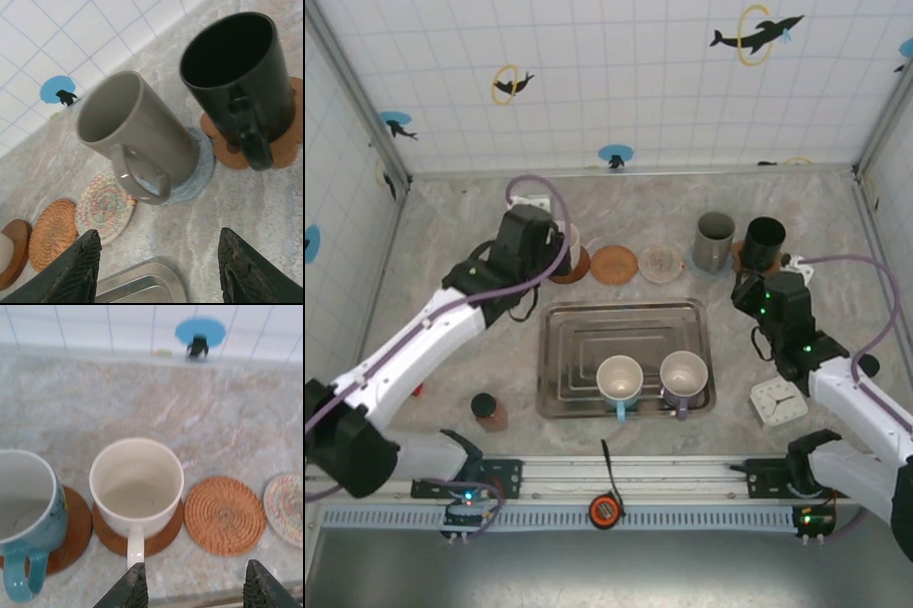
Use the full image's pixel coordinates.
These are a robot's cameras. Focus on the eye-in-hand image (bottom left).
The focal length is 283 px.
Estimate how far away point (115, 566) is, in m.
0.317
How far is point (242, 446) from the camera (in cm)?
42.6
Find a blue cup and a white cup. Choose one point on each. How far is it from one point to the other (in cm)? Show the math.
Blue cup: at (9, 499), depth ≈ 27.4 cm
White cup: at (137, 484), depth ≈ 31.7 cm
Gap in the image plane ≈ 11.9 cm
Depth gap = 31.7 - 27.4 = 4.3 cm
Distance = √(gap in the image plane² + depth gap²) = √(11.9² + 4.3²) = 12.7 cm
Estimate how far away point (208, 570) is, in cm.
33.1
